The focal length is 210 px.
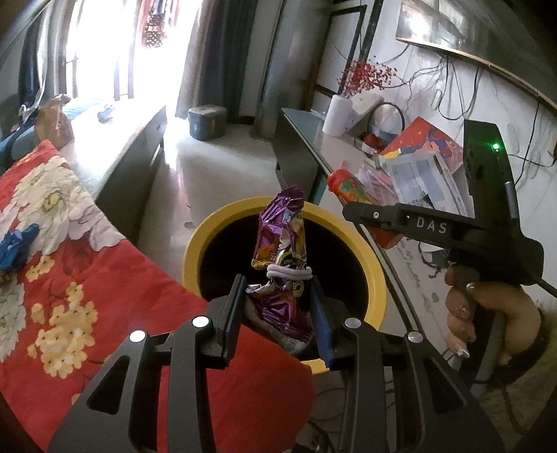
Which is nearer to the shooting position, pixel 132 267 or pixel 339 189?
pixel 132 267

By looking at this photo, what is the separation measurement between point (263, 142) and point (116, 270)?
68.64 inches

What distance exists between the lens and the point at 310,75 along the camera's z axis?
4.703 ft

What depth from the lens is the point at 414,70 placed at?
0.59 meters

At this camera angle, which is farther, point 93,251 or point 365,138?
point 365,138

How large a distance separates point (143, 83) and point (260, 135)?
1613 millimetres

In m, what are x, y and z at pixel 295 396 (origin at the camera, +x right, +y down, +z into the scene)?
(0.012, 0.114, 0.113)

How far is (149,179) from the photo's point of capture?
1019mm

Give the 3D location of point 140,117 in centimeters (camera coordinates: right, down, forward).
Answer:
(-69.0, -56.5, 81.2)

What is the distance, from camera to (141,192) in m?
0.87

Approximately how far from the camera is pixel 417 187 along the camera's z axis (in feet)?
1.81

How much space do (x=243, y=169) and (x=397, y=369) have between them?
1405mm

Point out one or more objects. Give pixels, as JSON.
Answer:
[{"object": "window", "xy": [104, 52]}]

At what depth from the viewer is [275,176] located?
136.9 cm

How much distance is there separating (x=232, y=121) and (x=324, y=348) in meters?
2.13

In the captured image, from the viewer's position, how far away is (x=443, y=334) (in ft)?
1.00

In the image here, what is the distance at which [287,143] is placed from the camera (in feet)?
3.46
